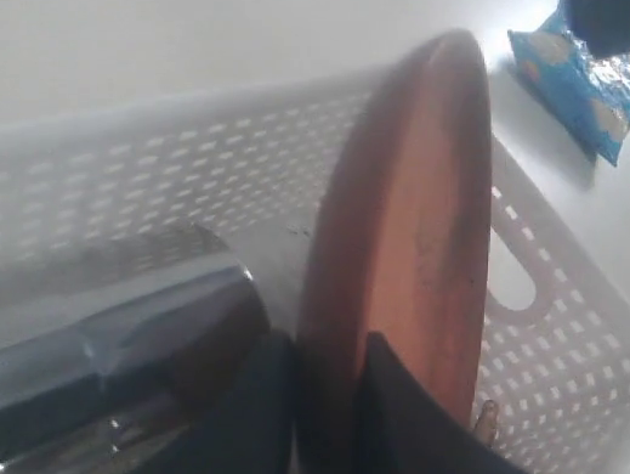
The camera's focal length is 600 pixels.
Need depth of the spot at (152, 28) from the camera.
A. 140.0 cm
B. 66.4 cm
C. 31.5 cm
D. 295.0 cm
C
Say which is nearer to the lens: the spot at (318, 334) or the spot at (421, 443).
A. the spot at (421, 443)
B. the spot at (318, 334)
A
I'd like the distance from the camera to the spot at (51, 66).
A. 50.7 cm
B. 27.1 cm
B
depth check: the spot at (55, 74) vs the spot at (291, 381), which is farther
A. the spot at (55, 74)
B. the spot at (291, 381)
A
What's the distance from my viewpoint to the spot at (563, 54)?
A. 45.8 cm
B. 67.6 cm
A
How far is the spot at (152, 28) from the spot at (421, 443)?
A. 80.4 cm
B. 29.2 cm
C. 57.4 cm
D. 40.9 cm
B
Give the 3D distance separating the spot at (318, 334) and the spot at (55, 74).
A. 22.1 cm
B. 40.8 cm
A
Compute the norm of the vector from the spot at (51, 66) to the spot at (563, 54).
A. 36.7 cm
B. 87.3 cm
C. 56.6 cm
A
